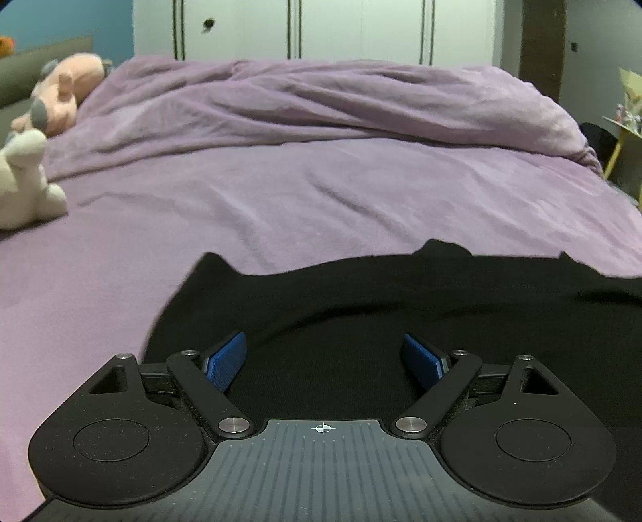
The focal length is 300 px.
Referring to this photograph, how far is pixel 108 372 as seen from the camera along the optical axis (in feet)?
0.247

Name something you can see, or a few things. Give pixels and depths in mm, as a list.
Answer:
- black garment [361, 305]: 160 mm

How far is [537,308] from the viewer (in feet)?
0.508

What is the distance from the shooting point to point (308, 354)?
0.137 m

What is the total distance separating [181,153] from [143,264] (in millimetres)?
333

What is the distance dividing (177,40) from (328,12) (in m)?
1.003

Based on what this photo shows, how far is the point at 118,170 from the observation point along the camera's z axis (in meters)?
0.434

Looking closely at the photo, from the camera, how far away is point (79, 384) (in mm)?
127

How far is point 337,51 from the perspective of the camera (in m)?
1.453

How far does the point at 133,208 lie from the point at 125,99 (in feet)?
1.813

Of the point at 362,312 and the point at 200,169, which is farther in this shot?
the point at 200,169

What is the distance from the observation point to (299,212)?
28.2cm

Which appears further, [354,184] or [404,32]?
[404,32]

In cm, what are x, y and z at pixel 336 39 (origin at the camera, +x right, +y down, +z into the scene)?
(9.6, -132.3, 140.2)

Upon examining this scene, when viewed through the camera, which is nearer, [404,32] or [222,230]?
[222,230]

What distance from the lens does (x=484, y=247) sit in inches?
9.15

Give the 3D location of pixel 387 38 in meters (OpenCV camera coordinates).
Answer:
(0.396, -1.324, 1.358)

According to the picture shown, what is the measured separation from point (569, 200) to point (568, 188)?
6.6 cm
